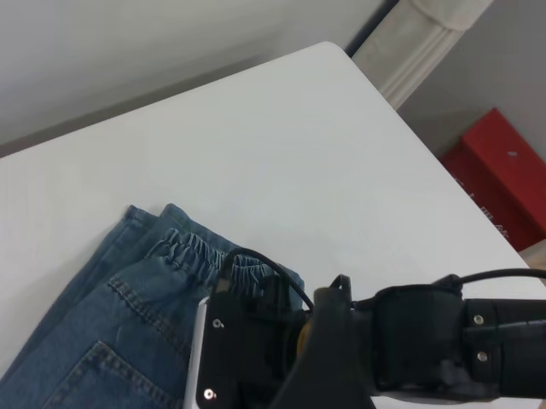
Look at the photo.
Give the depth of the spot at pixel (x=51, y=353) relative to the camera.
433 millimetres from the camera.

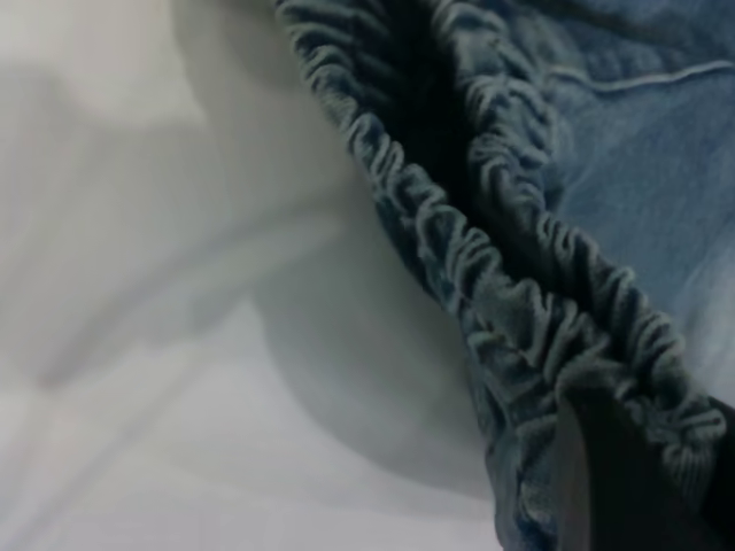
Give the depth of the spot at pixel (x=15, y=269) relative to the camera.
184 millimetres from the camera.

